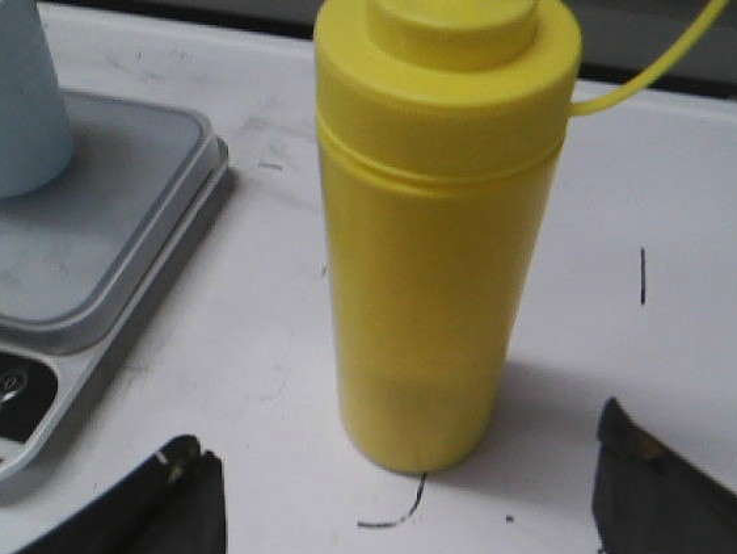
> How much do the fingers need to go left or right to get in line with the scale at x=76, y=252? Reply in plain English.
About 13.8 centimetres left, I think.
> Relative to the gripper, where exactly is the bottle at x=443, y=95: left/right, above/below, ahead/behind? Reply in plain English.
0.7 centimetres right, 6.3 centimetres up and 4.1 centimetres forward.
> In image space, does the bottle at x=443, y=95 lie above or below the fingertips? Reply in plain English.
The bottle at x=443, y=95 appears above the fingertips in the image.
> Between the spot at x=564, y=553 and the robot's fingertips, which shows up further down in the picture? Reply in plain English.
The spot at x=564, y=553 is further down in the picture.
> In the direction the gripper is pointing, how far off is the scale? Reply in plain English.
About 16.6 centimetres.
